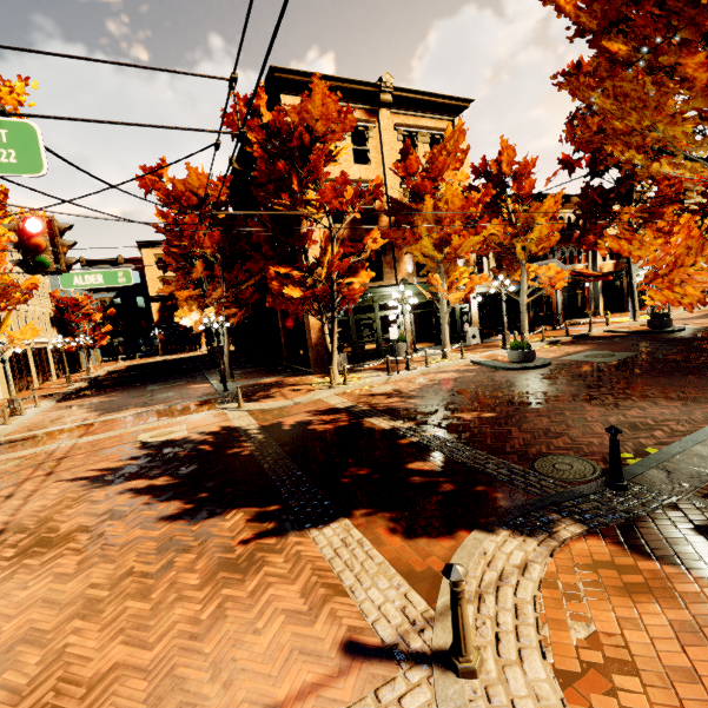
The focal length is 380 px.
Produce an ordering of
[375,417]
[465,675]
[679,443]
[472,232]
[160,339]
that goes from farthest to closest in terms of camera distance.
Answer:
[160,339]
[472,232]
[375,417]
[679,443]
[465,675]

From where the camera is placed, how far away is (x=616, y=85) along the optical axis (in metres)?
4.75

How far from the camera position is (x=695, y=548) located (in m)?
3.98

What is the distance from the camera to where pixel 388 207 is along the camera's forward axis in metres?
18.8

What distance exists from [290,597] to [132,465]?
6768 mm

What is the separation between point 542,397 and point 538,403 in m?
0.59

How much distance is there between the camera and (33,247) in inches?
240

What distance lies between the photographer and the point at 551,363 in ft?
48.4

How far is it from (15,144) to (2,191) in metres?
17.8

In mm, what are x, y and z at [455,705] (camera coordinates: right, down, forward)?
(756, 2608, 2838)

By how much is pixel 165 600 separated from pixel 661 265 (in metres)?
6.84

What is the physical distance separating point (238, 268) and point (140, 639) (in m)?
19.0

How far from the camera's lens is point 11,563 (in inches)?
221

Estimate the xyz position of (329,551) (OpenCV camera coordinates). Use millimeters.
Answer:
(-315, 2543, 4898)

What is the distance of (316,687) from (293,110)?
14.0 meters

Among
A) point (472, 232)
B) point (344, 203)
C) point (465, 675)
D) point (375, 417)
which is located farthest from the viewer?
point (472, 232)

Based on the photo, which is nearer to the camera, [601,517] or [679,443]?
[601,517]

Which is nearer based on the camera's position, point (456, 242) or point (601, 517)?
point (601, 517)

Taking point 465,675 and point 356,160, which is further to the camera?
point 356,160

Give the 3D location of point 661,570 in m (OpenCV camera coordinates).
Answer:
(3.11, 2.18, 3.81)

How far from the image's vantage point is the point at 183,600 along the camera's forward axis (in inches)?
173

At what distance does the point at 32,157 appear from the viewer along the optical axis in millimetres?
3315

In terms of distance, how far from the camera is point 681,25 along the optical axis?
4.09 meters
